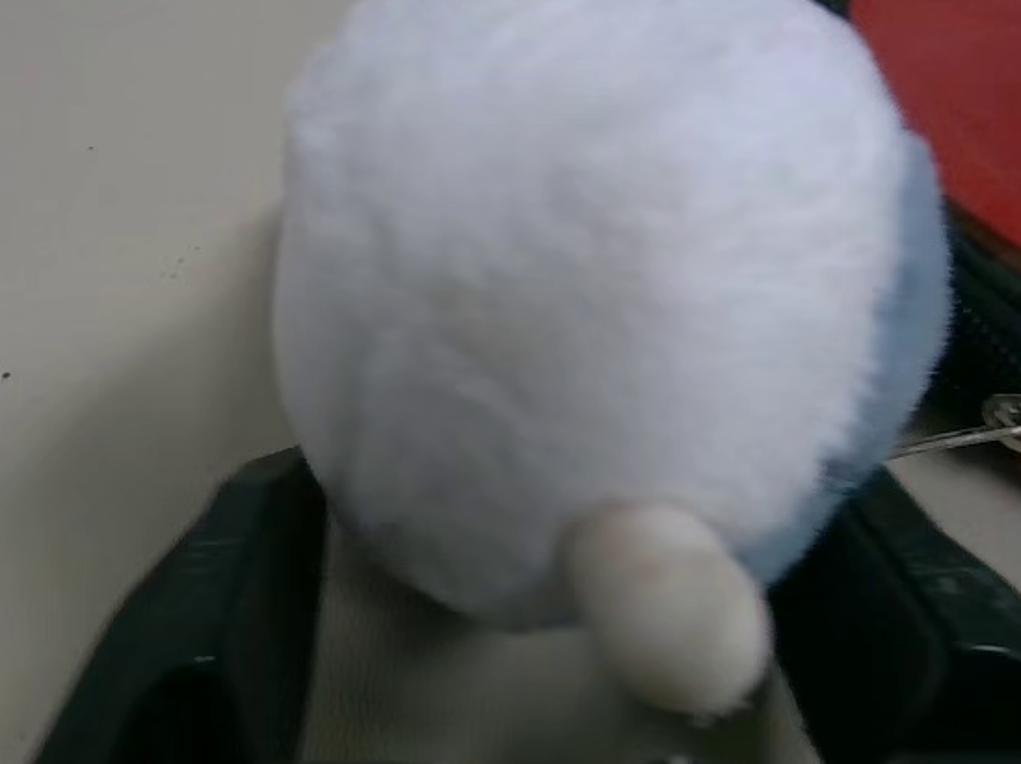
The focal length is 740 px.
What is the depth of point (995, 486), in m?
0.104
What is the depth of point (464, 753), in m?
0.089
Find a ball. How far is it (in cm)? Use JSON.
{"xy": [607, 302], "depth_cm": 5.6}
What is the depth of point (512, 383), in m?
0.058
